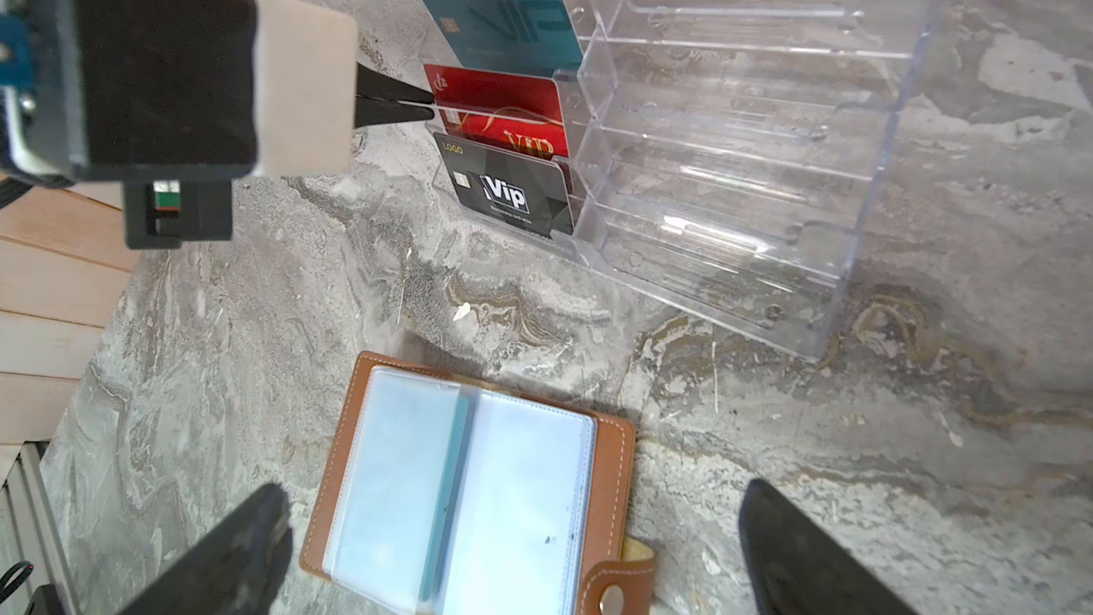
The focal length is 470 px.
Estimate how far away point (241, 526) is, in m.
0.078
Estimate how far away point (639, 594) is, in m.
0.158
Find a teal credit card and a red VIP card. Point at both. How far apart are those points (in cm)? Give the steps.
Teal credit card: pixel (498, 12), depth ~ 20.8 cm
Red VIP card: pixel (512, 104), depth ~ 21.5 cm
Difference in the image plane ~ 3.8 cm
Depth difference = 21.5 - 20.8 = 0.7 cm
Straight-line distance = sqrt(difference in the image plane**2 + depth difference**2) = sqrt(3.8**2 + 0.7**2) = 3.9 cm
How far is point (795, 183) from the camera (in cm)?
19.5
